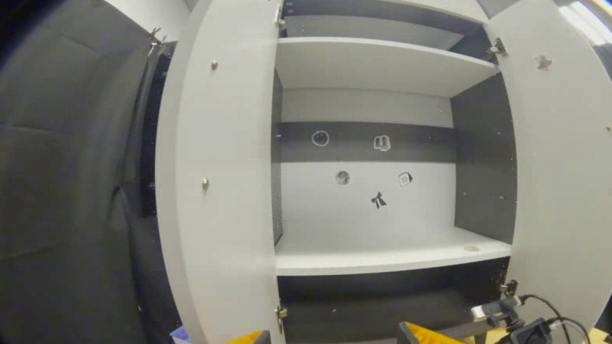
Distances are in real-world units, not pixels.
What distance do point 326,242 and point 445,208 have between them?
345mm

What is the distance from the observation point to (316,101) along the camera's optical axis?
0.612 m

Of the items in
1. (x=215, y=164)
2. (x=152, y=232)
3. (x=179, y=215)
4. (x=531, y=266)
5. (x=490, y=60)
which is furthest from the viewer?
(x=152, y=232)

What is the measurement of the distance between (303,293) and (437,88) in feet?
2.329

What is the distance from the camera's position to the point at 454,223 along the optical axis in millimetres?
587

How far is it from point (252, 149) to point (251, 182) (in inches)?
1.72

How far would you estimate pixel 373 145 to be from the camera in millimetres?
604

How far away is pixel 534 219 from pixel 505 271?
6.36 inches

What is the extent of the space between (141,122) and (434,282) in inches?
51.44

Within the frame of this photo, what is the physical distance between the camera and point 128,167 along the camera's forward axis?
0.854 metres

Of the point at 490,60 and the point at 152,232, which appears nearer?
the point at 490,60

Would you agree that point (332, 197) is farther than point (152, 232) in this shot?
No

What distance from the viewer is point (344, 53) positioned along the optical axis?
43.7cm

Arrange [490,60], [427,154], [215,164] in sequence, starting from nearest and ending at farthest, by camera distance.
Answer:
[215,164]
[490,60]
[427,154]

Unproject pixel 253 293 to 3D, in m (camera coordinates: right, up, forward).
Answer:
(-0.062, -0.151, 0.245)

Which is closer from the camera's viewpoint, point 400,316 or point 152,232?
point 400,316

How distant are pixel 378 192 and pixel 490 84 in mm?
416

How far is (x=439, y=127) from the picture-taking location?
1.995 feet

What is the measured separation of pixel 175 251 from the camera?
0.391 feet

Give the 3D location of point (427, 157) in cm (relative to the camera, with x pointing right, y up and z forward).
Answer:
(31.6, 5.0, 60.3)

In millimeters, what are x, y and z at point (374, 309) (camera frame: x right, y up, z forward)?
(176, -400, 539)

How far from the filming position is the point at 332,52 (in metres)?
0.437

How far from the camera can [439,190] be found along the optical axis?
59.5 cm
